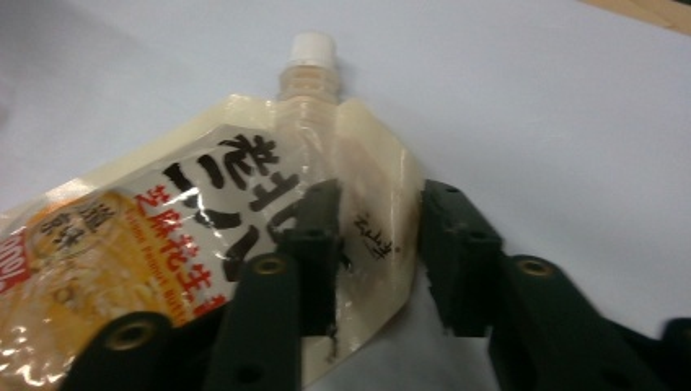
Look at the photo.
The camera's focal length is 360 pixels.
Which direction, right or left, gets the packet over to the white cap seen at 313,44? Right
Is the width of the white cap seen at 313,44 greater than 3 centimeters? Nope
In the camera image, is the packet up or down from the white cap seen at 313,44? Down
